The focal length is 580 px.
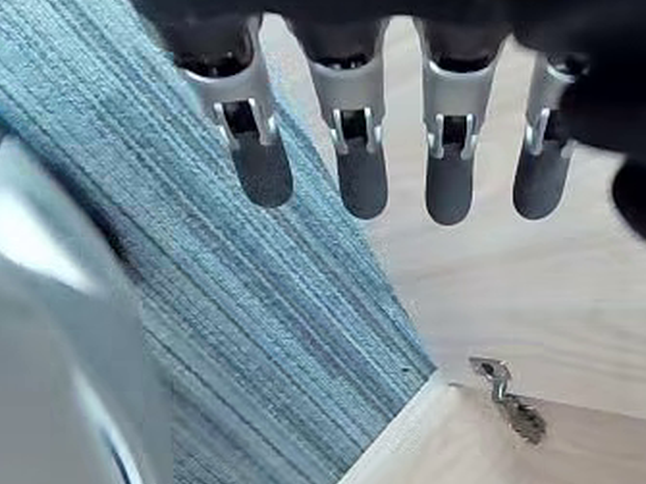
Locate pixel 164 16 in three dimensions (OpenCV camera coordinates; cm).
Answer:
(-1.8, -2.6, 7.9)

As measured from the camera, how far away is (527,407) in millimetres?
509

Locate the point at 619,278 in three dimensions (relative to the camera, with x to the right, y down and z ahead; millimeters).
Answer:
(176, 20, 323)

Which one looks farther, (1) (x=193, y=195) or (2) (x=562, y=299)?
(1) (x=193, y=195)

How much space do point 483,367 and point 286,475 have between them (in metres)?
0.246

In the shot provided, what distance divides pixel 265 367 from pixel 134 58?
0.323 meters

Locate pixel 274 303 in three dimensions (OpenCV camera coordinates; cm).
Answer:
(-4.9, 6.6, 64.0)

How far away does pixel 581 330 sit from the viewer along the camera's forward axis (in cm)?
37.9

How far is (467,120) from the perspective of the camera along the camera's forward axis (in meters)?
0.148

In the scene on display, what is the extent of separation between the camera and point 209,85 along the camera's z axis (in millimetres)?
134

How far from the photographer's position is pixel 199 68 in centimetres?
13.0

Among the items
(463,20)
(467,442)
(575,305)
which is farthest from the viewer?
(467,442)

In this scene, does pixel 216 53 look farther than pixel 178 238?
No

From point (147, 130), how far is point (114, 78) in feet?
0.172

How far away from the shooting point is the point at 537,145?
0.144 meters

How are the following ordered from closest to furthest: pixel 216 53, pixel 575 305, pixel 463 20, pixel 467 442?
pixel 463 20, pixel 216 53, pixel 575 305, pixel 467 442

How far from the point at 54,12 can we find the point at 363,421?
49.1 cm

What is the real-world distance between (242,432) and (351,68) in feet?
1.779

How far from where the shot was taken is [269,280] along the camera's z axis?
0.642 metres

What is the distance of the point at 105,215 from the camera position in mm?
607

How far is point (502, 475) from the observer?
609mm

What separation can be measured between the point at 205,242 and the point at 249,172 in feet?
1.556

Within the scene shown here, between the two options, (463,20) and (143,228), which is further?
(143,228)
